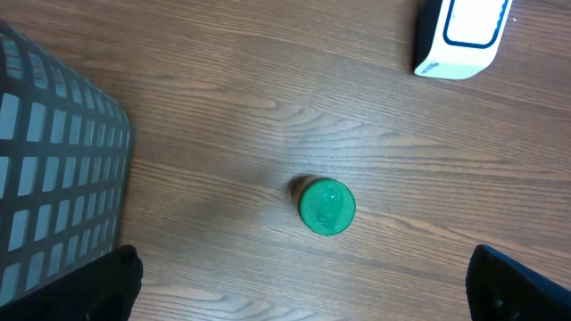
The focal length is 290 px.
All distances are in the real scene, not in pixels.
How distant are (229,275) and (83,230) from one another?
0.661 ft

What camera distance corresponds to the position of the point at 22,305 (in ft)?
0.20

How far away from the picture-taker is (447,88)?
17.13 inches

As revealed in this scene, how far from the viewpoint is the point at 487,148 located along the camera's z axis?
43.9cm

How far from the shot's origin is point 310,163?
0.42 m

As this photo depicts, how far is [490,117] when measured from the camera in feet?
1.44

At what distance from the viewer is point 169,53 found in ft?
1.33

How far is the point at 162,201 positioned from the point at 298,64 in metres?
0.27

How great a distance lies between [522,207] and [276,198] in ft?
1.25

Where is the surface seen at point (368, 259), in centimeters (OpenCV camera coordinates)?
(12.0, 14.5, 42.4)

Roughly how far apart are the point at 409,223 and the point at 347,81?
0.750 feet

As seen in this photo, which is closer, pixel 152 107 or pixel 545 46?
pixel 152 107

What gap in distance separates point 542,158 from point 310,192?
15.40 inches

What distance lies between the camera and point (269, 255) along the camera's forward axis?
41.4cm

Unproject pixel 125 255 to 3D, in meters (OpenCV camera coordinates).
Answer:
(-0.049, 0.029, 0.087)

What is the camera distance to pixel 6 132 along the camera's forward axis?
0.543 feet

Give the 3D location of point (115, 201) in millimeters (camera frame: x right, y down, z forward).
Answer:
(-205, 48, 344)

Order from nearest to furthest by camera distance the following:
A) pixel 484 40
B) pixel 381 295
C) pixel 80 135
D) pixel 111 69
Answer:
pixel 80 135, pixel 484 40, pixel 111 69, pixel 381 295

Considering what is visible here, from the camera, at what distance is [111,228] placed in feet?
1.14

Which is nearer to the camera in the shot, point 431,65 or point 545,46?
point 431,65

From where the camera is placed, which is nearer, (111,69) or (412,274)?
(111,69)

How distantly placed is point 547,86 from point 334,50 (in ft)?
1.12

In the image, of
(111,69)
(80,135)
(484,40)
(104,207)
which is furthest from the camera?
(111,69)
